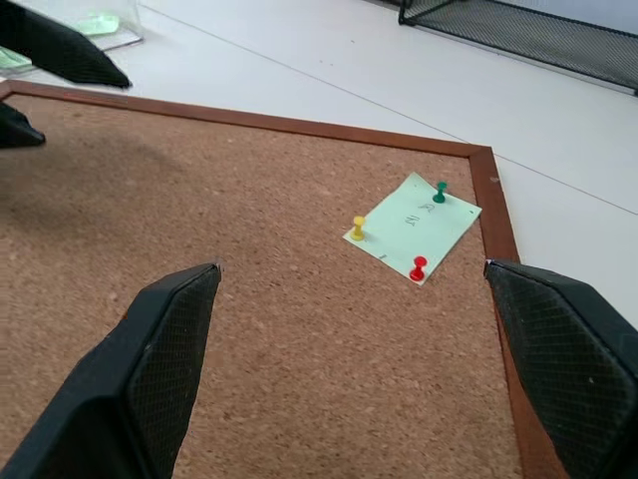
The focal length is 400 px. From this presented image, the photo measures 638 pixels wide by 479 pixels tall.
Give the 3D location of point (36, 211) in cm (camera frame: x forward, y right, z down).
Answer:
(21.4, -15.4, -1.6)

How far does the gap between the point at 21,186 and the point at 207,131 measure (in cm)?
12.1

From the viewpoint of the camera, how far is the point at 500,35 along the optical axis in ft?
1.54

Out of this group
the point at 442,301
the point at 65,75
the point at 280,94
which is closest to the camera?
the point at 442,301

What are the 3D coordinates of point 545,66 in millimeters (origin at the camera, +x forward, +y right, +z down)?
(426, 256, -192)

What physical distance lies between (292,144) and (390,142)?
0.07 metres

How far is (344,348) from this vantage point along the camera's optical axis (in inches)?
6.70

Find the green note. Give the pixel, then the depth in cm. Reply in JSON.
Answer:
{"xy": [411, 229], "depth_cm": 22.5}

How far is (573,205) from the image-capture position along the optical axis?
0.27 metres

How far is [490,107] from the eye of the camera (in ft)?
1.17

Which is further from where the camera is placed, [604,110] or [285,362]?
[604,110]

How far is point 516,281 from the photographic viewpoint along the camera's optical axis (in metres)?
0.09

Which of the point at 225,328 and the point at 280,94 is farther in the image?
the point at 280,94

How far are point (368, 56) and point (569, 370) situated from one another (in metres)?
0.41

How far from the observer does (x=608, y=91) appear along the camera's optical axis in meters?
0.40

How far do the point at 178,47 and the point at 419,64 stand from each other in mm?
255

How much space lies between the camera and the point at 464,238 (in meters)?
0.22

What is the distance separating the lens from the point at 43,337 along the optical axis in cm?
16.2
